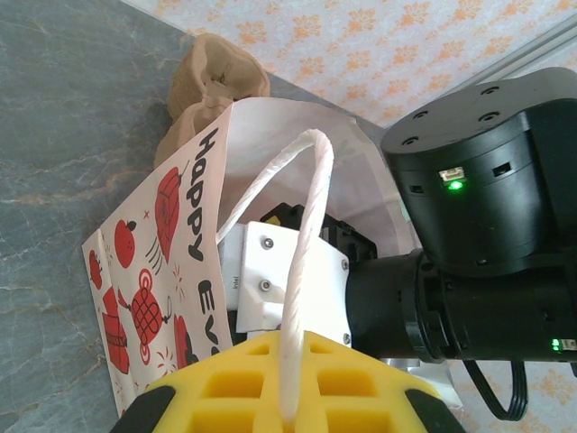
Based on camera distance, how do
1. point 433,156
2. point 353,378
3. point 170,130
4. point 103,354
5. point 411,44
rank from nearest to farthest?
point 353,378 < point 433,156 < point 103,354 < point 170,130 < point 411,44

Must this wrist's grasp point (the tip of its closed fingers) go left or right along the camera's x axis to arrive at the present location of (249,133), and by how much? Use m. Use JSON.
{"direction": "left", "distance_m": 0.021}

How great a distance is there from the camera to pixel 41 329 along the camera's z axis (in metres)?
0.306

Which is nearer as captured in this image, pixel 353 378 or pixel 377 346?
pixel 353 378

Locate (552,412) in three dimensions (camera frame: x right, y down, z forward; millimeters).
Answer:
(484, 352, 636)

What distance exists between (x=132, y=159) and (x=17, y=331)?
21.0 cm

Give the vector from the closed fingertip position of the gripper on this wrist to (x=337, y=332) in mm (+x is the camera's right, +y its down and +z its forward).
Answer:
(26, 25, 90)

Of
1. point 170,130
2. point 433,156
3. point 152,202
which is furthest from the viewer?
point 170,130

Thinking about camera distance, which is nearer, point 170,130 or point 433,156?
point 433,156

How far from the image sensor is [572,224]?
123 mm

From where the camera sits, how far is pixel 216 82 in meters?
0.451

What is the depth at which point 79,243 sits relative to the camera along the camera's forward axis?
0.348 metres

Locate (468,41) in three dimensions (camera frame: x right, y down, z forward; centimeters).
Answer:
(36.0, -34.5, 68.7)

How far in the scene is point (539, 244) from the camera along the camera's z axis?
129mm

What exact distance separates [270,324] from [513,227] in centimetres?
10.1

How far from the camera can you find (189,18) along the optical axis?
55.3 cm

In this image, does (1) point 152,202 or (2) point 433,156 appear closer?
(2) point 433,156

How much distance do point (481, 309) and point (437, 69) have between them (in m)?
0.737

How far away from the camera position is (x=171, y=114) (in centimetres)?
42.3

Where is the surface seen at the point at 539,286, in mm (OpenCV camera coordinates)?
(103, 28, 141)

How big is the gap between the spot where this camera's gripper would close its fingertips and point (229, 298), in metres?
0.064

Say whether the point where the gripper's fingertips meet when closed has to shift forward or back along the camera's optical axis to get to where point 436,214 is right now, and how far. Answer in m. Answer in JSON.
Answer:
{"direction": "forward", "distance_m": 0.040}

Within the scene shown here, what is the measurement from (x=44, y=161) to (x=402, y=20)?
59.8 cm

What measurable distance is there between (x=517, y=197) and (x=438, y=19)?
64.5 centimetres

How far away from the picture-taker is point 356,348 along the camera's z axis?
0.192 metres

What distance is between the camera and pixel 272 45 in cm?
62.9

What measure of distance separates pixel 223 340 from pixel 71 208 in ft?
0.972
